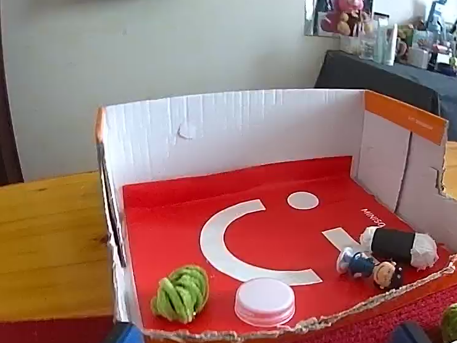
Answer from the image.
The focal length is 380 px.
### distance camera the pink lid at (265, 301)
23.9 cm

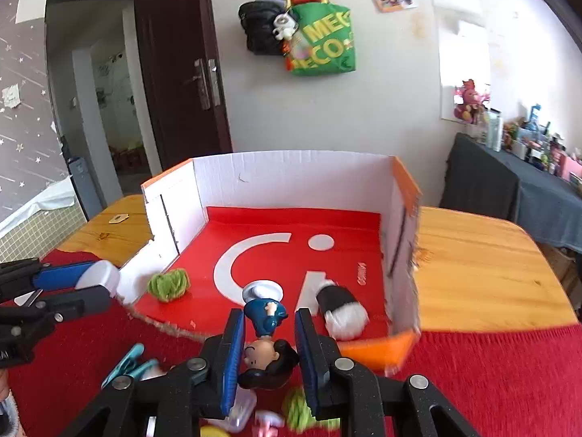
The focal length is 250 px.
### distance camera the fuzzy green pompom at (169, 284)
24.3 cm

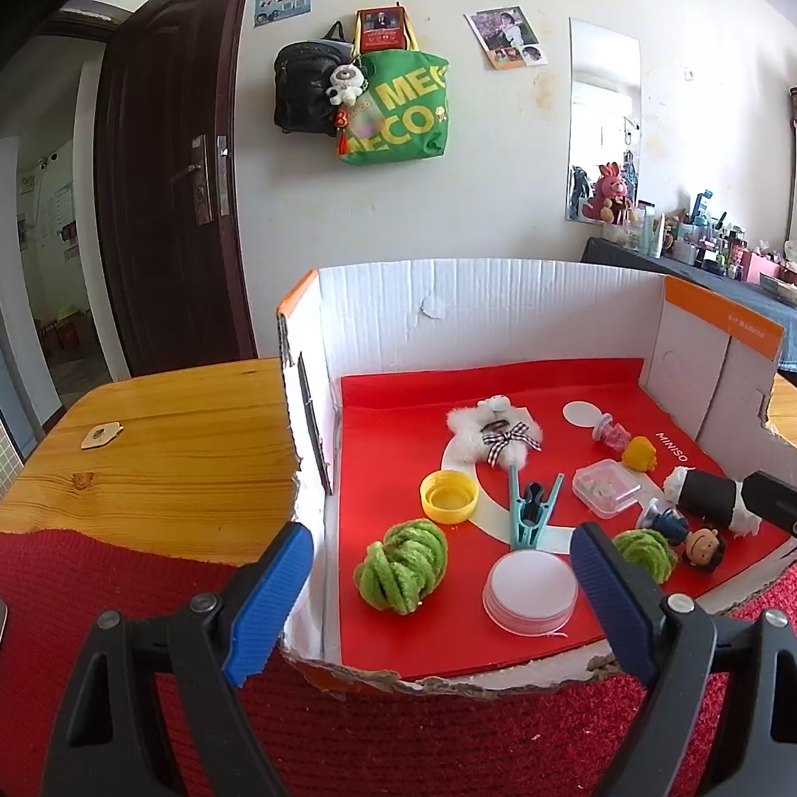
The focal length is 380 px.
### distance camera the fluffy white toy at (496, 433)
23.4 cm

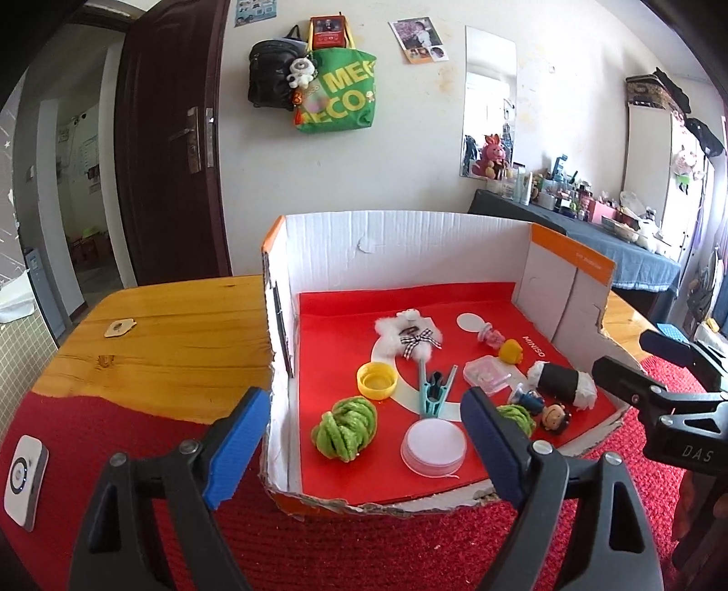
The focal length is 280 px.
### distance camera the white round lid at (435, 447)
14.6 cm

